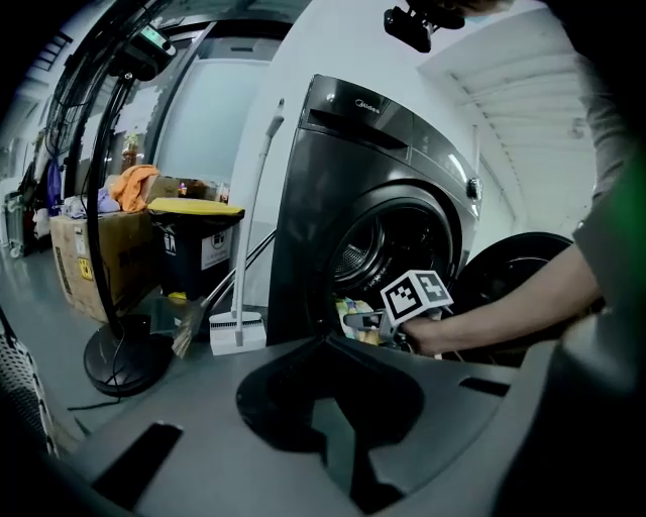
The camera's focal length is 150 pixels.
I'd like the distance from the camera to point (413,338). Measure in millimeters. 225
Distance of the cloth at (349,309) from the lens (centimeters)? 38.8
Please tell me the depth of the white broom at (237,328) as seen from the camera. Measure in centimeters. 52.0
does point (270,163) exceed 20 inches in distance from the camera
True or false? true
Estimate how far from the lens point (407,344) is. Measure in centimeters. 23.6
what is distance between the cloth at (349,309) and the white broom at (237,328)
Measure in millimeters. 440
